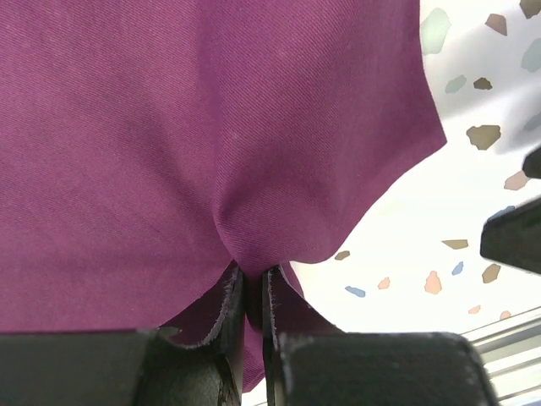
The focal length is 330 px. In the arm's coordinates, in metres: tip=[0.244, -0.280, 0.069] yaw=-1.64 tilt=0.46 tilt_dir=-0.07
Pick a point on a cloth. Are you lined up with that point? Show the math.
Cloth: pixel (187, 137)
Going straight down, the gripper lands at: (259, 227)
Offset right in the image ≈ -0.034 m
Offset up in the image ≈ 0.049 m
Image right, in the arm's axes = (cos(yaw), sin(yaw)) = (cos(-1.64), sin(-1.64)) = (-0.069, -0.998)
Image up, in the arm's axes = (-sin(yaw), cos(yaw)) = (0.998, -0.069)
Move = offset right · image right + offset up · image up = -0.034 · (-0.069, -0.998) + 0.049 · (0.998, -0.069) = (0.051, 0.031) m
Goal = tip + move = (0.244, -0.280) + (0.051, 0.031) = (0.295, -0.249) m
Distance to move = √(0.051² + 0.031²) = 0.060 m
Lined up (within 0.02 m)? 0.060 ≥ 0.02, so no
